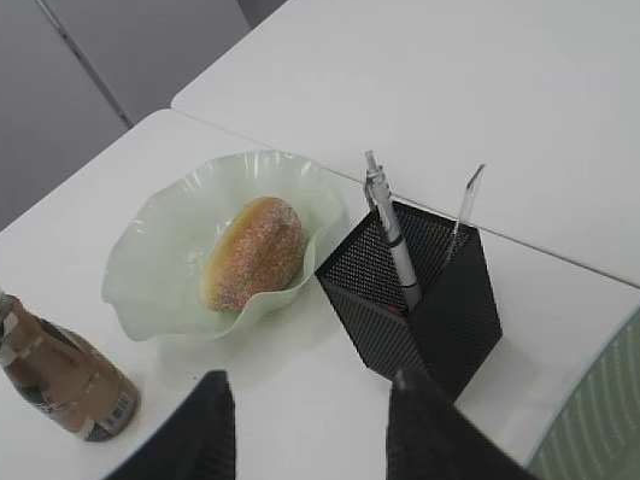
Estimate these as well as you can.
Straight-line range from the fingertips to the brown coffee bottle: 348 millimetres.
The approach depth from the fingertips to the pen holder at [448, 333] is about 199 millimetres.
The fingertips would draw even with the silver pen at [376, 187] after a forward move of 247 millimetres.
